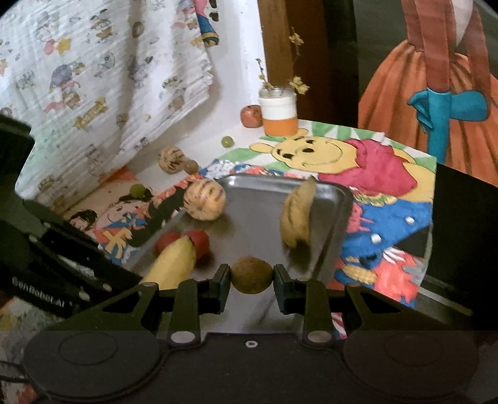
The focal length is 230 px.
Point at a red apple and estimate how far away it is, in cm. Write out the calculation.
Pixel: (198, 235)
Opposite edges: (193, 229), (205, 254)
Size in pixels = sqrt((205 - 193)^2 + (254 - 229)^2) = 28 px
Physical size: about 2.9 cm
Distance from the camera = focal length * physical size / size in pixels = 230 * 2.9 / 28 = 23.8 cm
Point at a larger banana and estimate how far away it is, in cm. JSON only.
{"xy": [173, 265], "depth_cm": 17.0}
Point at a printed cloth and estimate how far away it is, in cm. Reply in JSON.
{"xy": [99, 79], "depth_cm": 29.0}
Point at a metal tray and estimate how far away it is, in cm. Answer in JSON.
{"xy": [248, 229], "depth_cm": 27.3}
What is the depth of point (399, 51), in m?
0.422
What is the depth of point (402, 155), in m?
0.377
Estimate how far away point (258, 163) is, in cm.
41.2
